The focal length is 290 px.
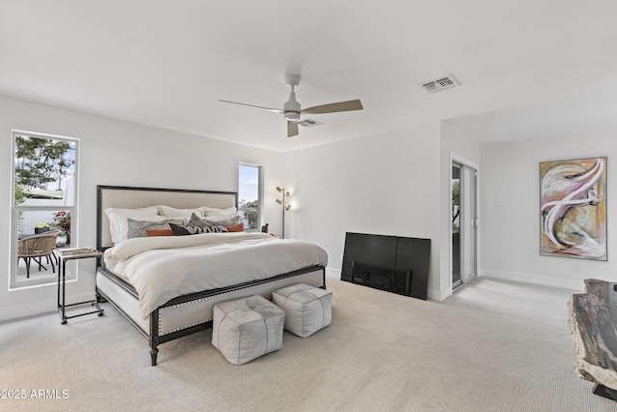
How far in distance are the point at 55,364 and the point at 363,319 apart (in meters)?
2.88

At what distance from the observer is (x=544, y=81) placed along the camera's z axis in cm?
278

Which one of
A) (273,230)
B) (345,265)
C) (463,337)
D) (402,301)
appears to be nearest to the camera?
(463,337)

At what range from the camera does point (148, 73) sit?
269cm

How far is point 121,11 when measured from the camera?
185 cm

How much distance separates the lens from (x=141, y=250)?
304cm

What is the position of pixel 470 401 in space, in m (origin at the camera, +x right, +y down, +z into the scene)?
(1.09, 1.32, 1.95)

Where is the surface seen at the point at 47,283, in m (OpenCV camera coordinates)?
(-3.24, 0.97, 3.60)

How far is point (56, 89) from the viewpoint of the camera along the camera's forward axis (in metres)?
3.08

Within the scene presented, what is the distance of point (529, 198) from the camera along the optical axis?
5.05 meters

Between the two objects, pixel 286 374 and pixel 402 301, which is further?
pixel 402 301

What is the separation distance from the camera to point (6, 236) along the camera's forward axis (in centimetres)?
331

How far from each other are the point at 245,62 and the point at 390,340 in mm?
2890

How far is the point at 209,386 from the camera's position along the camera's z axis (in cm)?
210

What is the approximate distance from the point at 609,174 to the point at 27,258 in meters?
8.06

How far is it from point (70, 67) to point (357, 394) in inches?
142

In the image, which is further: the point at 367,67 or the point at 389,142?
the point at 389,142

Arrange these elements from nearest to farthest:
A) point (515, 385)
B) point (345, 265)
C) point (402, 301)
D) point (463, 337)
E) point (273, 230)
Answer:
point (515, 385)
point (463, 337)
point (402, 301)
point (345, 265)
point (273, 230)

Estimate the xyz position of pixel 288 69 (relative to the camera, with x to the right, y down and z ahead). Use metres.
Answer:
(-0.17, -1.21, 2.56)

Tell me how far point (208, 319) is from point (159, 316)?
45 cm

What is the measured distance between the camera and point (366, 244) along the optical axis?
16.1 feet

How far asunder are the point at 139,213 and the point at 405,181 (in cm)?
388
